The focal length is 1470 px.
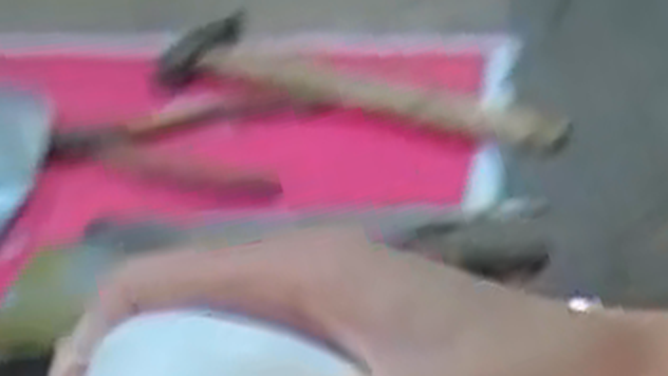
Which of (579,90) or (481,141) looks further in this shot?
(579,90)

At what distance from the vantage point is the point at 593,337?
30.0 cm

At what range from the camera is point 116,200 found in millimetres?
739

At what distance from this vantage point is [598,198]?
6.360 feet

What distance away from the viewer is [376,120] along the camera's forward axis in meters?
0.79

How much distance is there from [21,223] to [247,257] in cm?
43.4

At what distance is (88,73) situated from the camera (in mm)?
899

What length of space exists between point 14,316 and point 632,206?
1519 millimetres

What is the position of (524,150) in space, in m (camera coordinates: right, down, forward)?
(0.096, -0.019, 0.740)

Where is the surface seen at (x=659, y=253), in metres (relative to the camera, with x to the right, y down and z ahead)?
(0.455, 0.092, 2.040)

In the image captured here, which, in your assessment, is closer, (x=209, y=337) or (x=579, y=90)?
(x=209, y=337)

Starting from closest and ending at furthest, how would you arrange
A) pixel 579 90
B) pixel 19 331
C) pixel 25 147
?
pixel 19 331 < pixel 25 147 < pixel 579 90

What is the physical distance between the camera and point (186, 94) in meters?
0.84

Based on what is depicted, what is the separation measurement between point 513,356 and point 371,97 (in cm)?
52.5

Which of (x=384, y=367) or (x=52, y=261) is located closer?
(x=384, y=367)

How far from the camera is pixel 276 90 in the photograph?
2.693 feet

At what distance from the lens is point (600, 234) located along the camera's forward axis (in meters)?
1.96

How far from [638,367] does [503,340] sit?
0.03 metres

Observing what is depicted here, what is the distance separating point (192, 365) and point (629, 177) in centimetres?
177.7

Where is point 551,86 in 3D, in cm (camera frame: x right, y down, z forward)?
(26.3, -12.3, 176.6)

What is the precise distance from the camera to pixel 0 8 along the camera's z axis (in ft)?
3.82

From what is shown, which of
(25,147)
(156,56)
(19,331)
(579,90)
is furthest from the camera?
(579,90)

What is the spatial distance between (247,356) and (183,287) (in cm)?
3.6
